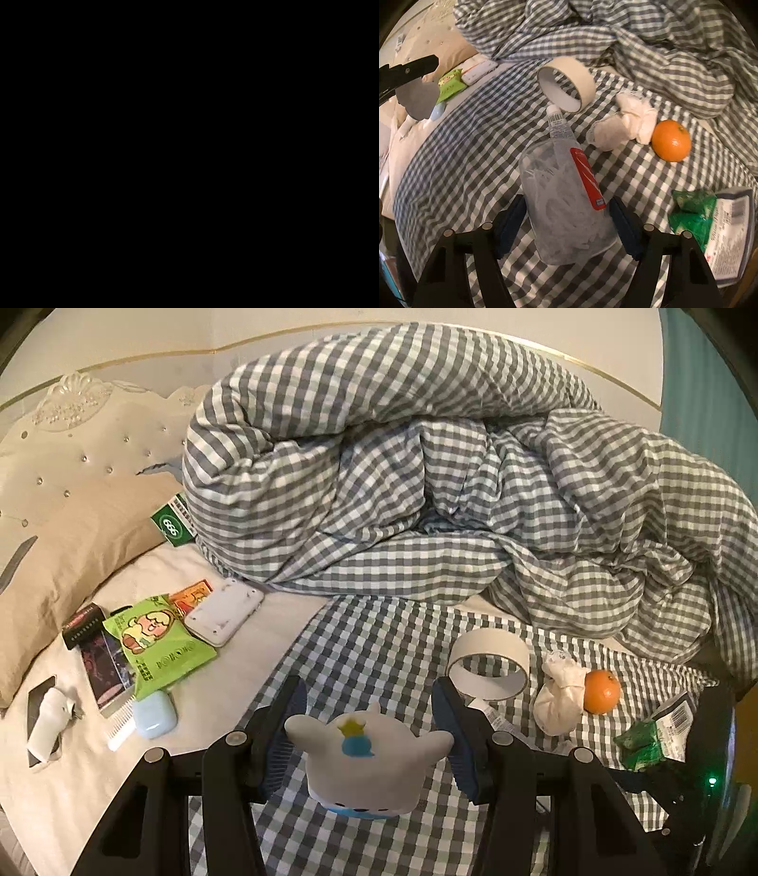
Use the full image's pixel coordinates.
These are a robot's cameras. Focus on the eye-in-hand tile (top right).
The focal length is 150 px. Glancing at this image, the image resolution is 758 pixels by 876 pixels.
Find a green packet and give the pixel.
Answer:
(694, 215)

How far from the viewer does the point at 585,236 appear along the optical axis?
0.092 meters

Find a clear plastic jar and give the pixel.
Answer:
(566, 201)

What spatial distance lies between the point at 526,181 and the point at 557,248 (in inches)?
2.35

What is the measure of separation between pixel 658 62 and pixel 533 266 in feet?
1.116

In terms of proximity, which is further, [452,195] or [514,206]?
[452,195]

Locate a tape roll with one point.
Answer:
[566,83]

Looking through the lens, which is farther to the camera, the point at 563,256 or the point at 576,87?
the point at 576,87

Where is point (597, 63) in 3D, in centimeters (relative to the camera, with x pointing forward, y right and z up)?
(25.8, 6.0, 20.1)

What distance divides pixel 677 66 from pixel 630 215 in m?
0.253

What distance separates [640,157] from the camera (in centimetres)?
16.4

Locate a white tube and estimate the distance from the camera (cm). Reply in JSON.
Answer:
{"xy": [558, 124], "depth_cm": 18.3}

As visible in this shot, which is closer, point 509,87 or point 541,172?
point 541,172

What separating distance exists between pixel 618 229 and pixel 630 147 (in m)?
0.113

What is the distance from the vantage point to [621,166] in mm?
160

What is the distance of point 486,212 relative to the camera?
0.457 feet

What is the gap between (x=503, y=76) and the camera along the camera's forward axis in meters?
0.262

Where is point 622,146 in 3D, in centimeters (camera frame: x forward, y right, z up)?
(17.2, 6.7, 1.6)

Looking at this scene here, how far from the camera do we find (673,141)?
5.34 inches

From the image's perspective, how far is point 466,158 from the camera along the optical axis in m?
0.178

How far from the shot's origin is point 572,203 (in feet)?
0.337
